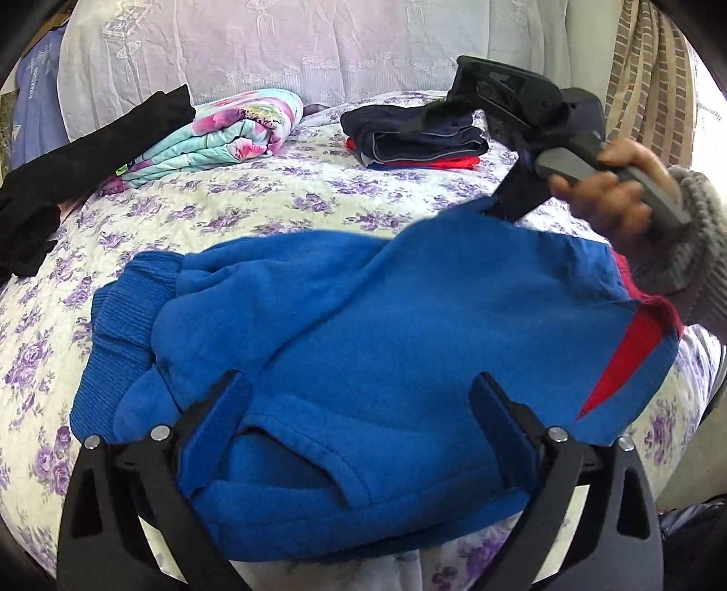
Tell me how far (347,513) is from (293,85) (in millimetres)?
923

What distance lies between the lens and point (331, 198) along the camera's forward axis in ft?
0.997

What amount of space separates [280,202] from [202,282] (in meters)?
0.191

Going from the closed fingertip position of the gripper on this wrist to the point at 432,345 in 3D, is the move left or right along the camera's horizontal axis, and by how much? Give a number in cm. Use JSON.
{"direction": "right", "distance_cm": 3.3}

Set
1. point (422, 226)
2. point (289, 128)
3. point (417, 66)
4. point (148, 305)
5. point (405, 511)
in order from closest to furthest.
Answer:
point (405, 511) < point (148, 305) < point (422, 226) < point (289, 128) < point (417, 66)

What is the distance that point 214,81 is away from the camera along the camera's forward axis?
0.561 meters

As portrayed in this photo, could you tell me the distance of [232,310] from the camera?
4.27 inches

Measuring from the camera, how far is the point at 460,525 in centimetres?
7.2

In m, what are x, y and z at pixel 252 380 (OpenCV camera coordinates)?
(-0.046, 0.035, 0.111)

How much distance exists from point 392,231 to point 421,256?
94 mm

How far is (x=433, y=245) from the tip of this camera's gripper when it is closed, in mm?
95

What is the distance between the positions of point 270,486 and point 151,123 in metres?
0.593

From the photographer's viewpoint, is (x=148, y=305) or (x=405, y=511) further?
(x=148, y=305)

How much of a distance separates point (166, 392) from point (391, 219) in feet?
0.806

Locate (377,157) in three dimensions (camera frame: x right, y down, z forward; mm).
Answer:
(28, -218, 391)

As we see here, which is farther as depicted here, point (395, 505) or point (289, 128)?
point (289, 128)

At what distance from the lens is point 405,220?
0.276m

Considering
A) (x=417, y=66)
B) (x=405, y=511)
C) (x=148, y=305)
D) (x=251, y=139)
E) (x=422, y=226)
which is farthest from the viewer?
(x=417, y=66)

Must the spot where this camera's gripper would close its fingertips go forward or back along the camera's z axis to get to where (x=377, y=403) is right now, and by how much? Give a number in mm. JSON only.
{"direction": "back", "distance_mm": 25}

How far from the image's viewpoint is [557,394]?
0.331 feet

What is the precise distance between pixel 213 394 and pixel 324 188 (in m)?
0.294

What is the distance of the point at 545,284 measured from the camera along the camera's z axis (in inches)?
6.08

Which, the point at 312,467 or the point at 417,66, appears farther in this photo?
the point at 417,66

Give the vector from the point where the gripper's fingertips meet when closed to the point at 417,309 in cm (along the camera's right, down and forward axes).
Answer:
(2.9, -3.0, 0.8)

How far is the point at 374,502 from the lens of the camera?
76mm

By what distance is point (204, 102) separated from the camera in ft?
1.980

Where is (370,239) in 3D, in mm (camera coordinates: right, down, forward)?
(7, -37, 170)
